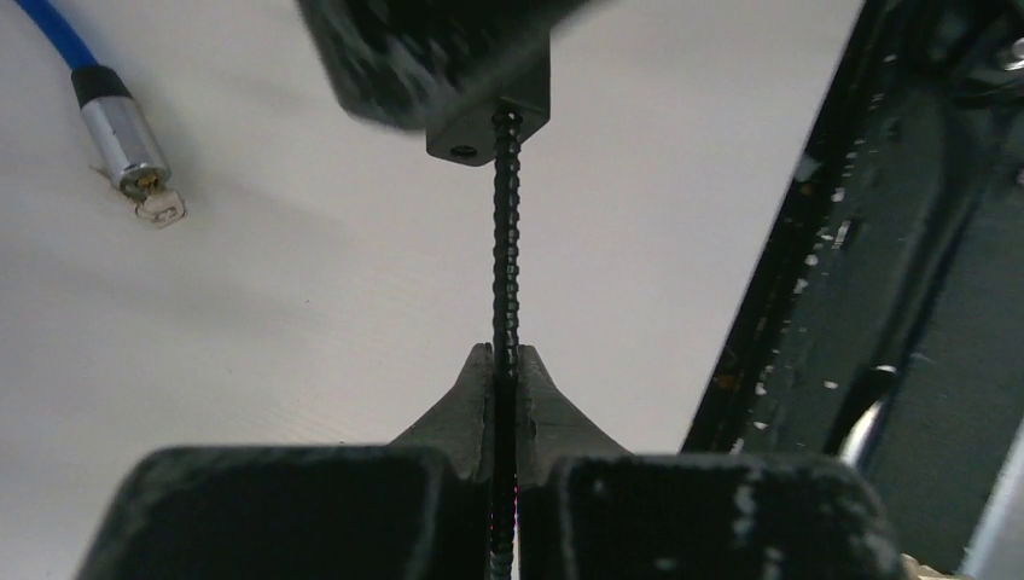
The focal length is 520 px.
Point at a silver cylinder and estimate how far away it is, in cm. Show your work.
Position in the image: (137, 166)
Endpoints: (105, 96), (147, 190)
Apparent size = sqrt((147 - 105)^2 + (190 - 96)^2) = 103 px
Real size: about 4.7 cm
Depth = focal length * real size / apparent size = 520 * 4.7 / 103 = 23.7 cm
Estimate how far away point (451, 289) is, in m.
0.262
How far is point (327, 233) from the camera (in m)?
0.264
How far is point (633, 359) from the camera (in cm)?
25.8
